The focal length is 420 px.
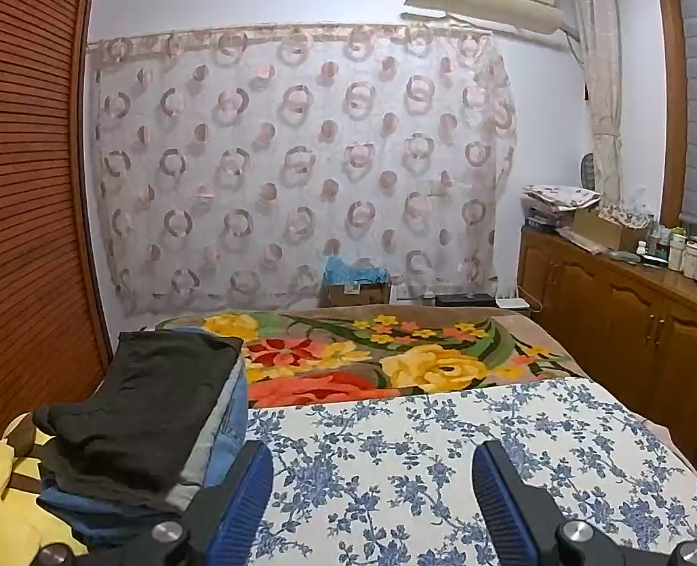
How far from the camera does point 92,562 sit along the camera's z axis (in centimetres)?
5.9

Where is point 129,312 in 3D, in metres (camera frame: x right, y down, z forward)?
(-1.242, 0.127, 2.126)

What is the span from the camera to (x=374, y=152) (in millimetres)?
2093

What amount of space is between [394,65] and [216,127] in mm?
950

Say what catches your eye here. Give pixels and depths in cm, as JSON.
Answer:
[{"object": "blue-flowered bed cover", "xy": [412, 537], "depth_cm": 32.3}]

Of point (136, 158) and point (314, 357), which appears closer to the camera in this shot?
point (314, 357)

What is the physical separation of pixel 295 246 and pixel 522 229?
1.303 meters

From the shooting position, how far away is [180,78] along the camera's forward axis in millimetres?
1831

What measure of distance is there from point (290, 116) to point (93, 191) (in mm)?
1112

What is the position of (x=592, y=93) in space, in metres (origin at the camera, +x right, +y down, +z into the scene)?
(1.289, -1.095, 1.831)

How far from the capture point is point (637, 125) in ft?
5.604

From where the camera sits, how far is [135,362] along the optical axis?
0.402 m

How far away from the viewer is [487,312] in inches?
63.72

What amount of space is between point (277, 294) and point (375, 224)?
2.094 ft

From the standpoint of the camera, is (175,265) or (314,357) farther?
(175,265)

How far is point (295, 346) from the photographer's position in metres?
1.329

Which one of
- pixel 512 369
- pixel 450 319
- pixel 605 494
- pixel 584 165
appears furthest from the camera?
pixel 584 165

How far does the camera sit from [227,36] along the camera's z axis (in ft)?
5.939
